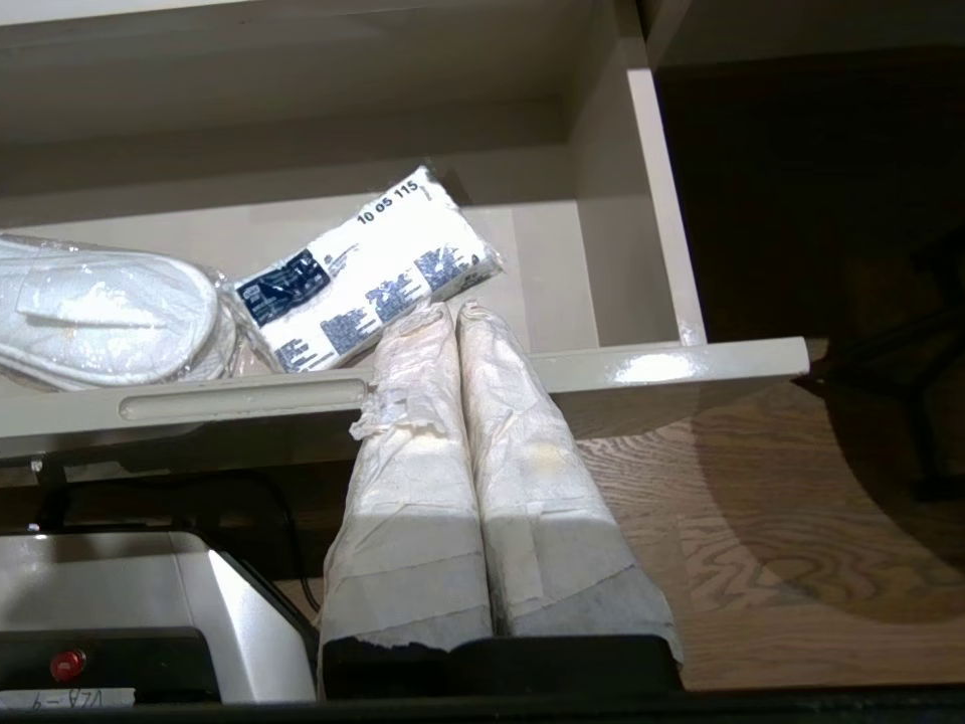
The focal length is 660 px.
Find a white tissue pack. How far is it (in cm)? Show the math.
Pixel: (406, 254)
Endpoints: (261, 343), (463, 217)
Size in pixels = √((463 − 261)² + (343 − 217)²) = 238 px
Actual size ≈ 18.4 cm
Depth = focal length × actual size ÷ size in pixels = 660 × 18.4 ÷ 238 = 51.0 cm
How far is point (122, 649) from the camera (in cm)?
60.6
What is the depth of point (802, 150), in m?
1.019
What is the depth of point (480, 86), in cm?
53.1
